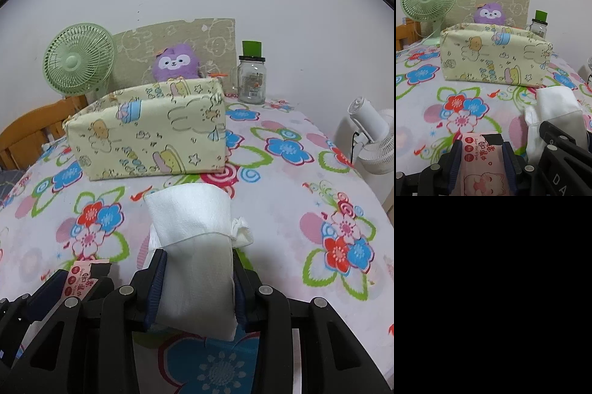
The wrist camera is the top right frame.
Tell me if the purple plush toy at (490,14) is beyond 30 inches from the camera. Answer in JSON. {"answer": false}
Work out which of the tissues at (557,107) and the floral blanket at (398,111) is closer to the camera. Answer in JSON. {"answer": "tissues"}
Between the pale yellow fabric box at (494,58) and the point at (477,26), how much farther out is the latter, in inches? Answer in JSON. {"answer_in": 3.6}
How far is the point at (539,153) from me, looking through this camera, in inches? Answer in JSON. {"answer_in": 4.6}
